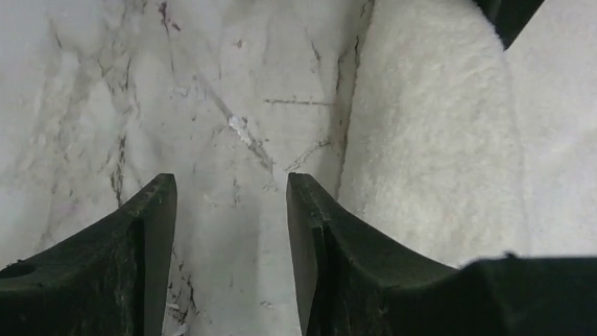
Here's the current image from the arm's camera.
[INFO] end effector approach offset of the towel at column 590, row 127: 6.4 centimetres
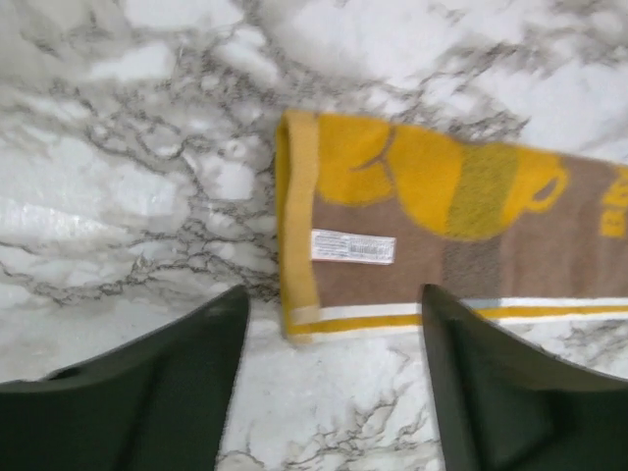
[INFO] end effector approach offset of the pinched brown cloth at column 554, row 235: 12.8 centimetres
